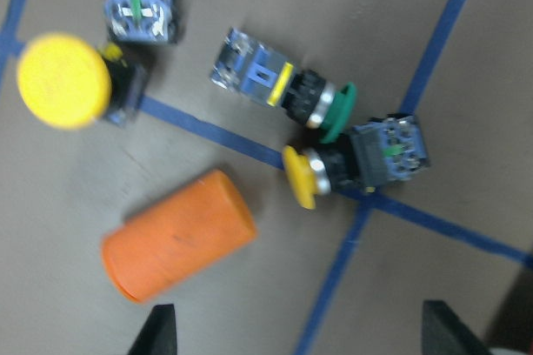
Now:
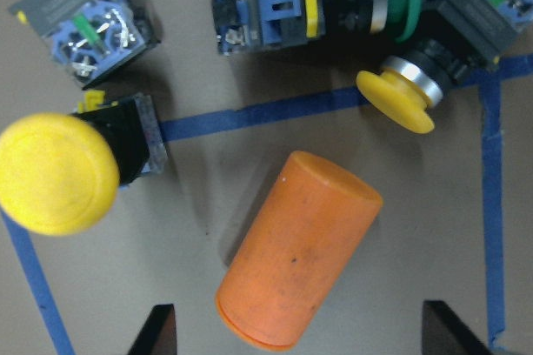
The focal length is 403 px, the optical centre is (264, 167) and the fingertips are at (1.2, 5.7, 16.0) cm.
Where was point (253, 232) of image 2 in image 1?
[161, 207]
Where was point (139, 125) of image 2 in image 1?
[127, 86]
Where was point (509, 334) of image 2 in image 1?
out of view
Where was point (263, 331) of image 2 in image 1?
[126, 277]
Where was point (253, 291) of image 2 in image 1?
[137, 245]
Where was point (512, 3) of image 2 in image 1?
[394, 161]
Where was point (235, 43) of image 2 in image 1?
[223, 77]
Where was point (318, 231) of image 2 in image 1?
[203, 227]
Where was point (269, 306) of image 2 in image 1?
[141, 261]
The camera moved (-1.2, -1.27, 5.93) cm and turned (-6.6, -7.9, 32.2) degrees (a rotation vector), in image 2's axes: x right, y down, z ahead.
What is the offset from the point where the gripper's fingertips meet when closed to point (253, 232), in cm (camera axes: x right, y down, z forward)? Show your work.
Match in image 1: (161, 207)
Lens distortion: small
Without the rotation = (161, 207) rotated by (6.6, 7.9, -32.2) degrees = (240, 195)
Disparity in y = 195 - 232 = -37 px
Pixels from centre = 195 - 167 = 28 px
Depth = (focal length · move down - pixels from centre · move ahead) / disparity = (403 · (-1.27) - 28 · 5.93) / (-37) = (-511.81 - 166.04) / (-37) = -677.85 / (-37) = 18.3 cm
Right of the camera = (x - centre x) · depth / focal length = (253 - 264) · 18.3 / 403 = -0.5 cm
Down from the camera = (y - centre y) · depth / focal length = (232 - 167) · 18.3 / 403 = 3.0 cm
From the fingertips = (right, down, depth) - fingertips = (-0.5, 3.0, 18.3) - (1.2, 5.7, 16.0) = (-1.7, -2.7, 2.3) cm
Would the fingertips close on that exact spot? no
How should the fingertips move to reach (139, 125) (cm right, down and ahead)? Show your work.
Match in image 1: (127, 86)
Lens distortion: small
Without the rotation = (127, 86) rotated by (6.6, 7.9, -32.2) degrees = (148, 113)
Disparity in y = 113 - 125 = -12 px
Pixels from centre = 113 - 167 = -54 px
Depth = (focal length · move down - pixels from centre · move ahead) / disparity = (403 · (-1.27) - (-54) · 5.93) / (-12) = (-511.81 - (-320.22)) / (-12) = -191.59 / (-12) = 16.0 cm
Right of the camera = (x - centre x) · depth / focal length = (139 - 264) · 16.0 / 403 = -5.0 cm
Down from the camera = (y - centre y) · depth / focal length = (125 - 167) · 16.0 / 403 = -1.7 cm
From the fingertips = (right, down, depth) - fingertips = (-5.0, -1.7, 16.0) - (1.2, 5.7, 16.0) = (-6.2, -7.4, 0.0) cm
Would the fingertips close on that exact spot? no
